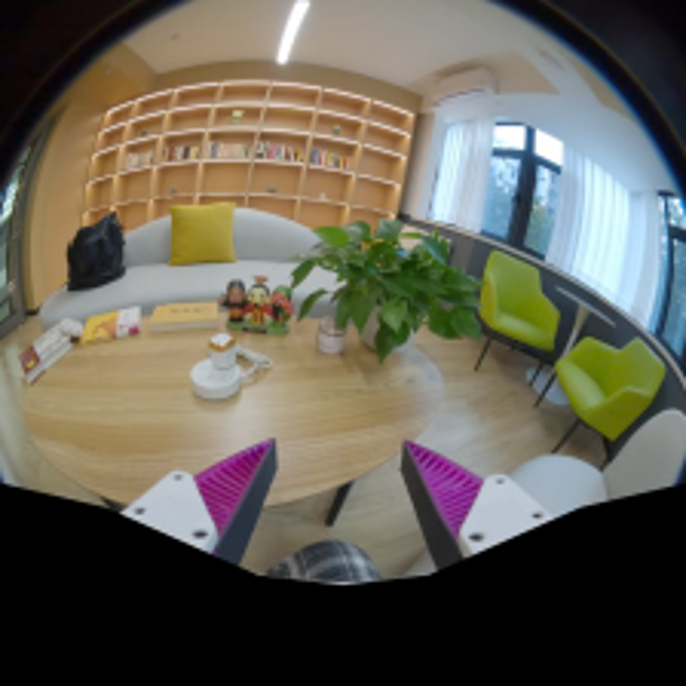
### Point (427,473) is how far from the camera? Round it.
11 centimeters

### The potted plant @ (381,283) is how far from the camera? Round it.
52 centimeters

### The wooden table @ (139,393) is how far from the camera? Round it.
40 centimeters

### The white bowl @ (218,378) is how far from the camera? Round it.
45 centimeters

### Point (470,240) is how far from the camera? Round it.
210 centimeters

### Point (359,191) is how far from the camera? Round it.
286 centimeters

